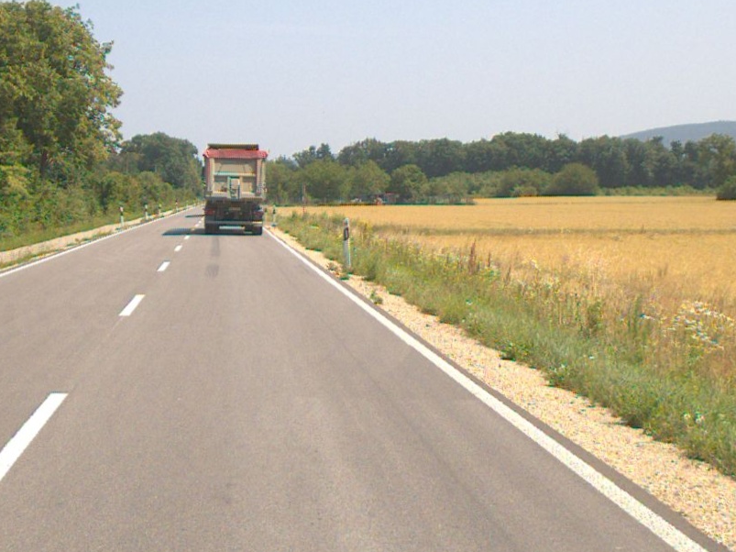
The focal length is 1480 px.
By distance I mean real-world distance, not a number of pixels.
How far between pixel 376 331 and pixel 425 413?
686 cm

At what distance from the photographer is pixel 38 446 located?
913cm

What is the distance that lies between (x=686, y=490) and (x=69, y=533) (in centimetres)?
360

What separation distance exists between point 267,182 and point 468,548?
177 ft

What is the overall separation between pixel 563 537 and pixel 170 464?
2696mm

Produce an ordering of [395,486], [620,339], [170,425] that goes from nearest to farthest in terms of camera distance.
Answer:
[395,486] → [170,425] → [620,339]

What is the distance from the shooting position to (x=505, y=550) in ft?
22.1

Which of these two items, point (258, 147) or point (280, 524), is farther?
point (258, 147)

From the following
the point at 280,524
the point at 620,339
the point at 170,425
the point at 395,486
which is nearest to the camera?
the point at 280,524

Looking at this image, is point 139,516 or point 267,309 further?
point 267,309

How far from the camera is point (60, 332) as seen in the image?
17077 mm

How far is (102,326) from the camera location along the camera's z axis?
57.8 feet

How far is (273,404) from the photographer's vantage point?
11.2m

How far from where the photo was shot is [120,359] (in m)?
14.2

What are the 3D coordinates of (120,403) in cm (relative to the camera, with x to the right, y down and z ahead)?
(-188, 93, 1120)

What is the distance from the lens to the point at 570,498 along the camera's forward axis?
8.01 m

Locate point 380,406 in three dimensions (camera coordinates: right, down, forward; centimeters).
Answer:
(9, 94, 1127)

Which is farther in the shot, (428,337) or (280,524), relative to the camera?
(428,337)

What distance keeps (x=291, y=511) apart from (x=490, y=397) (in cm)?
476

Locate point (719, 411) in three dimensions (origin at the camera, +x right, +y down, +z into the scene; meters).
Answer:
(2.49, 0.91, 10.83)

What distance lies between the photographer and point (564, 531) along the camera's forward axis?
23.7 feet

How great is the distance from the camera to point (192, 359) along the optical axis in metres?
14.4

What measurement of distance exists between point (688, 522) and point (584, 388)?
5991 mm
